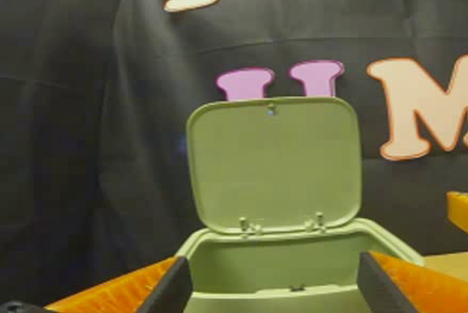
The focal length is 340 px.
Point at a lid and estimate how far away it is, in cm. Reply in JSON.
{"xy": [275, 167], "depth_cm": 39.1}
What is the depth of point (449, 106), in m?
0.733
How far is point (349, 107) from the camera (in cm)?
38.9
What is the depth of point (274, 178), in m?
0.392
